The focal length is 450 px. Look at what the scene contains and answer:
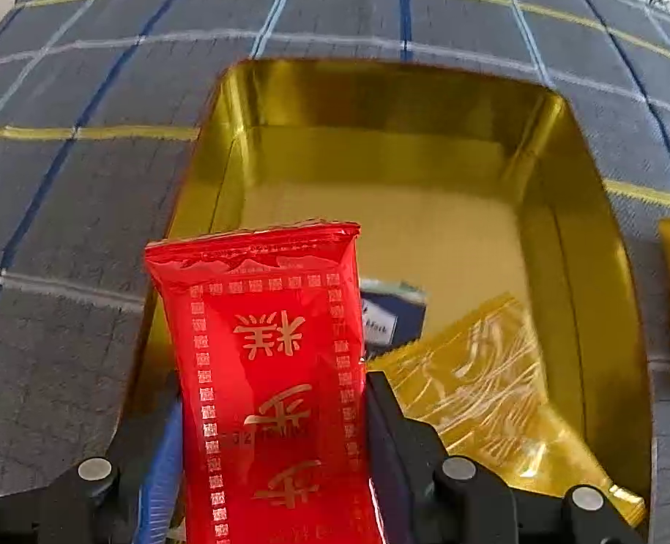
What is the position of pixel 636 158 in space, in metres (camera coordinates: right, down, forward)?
(0.203, -0.073, 0.245)

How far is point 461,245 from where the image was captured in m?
0.21

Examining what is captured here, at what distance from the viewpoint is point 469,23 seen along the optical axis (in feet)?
1.01

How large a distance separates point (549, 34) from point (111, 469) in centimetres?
40.5

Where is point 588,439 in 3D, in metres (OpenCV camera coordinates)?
(0.108, 0.069, 0.158)

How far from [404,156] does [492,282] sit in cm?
8.1

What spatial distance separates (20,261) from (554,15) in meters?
0.46

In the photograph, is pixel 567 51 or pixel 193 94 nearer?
pixel 193 94

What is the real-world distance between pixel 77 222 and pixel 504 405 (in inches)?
8.45

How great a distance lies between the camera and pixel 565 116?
19.3 centimetres

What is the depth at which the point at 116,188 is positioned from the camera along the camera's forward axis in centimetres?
22.0

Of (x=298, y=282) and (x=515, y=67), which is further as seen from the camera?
(x=515, y=67)

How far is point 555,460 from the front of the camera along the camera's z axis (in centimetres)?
10.9

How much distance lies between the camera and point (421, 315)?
0.521 ft

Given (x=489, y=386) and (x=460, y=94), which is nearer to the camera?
(x=489, y=386)

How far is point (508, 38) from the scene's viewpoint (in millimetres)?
302

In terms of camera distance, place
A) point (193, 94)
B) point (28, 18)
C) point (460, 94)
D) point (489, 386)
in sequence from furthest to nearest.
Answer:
point (28, 18)
point (193, 94)
point (460, 94)
point (489, 386)

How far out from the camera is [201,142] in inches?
6.77

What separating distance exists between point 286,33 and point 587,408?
0.977 ft

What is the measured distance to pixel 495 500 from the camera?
0.07m

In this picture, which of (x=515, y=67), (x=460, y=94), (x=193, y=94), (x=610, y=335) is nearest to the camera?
(x=610, y=335)

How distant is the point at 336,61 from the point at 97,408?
0.19m

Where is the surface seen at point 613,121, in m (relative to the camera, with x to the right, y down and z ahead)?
(0.198, -0.102, 0.261)
